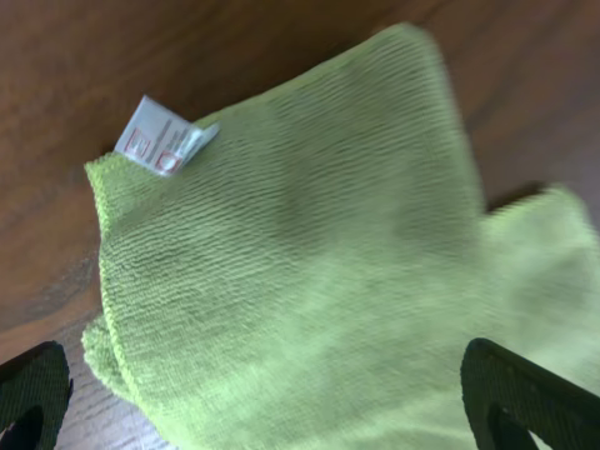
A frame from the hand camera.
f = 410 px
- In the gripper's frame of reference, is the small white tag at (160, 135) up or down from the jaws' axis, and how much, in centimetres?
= 4.1 up
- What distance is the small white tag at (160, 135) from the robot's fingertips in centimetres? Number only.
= 8.6
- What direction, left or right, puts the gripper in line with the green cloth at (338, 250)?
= right
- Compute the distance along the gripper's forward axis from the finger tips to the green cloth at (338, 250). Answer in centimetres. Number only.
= 6.1
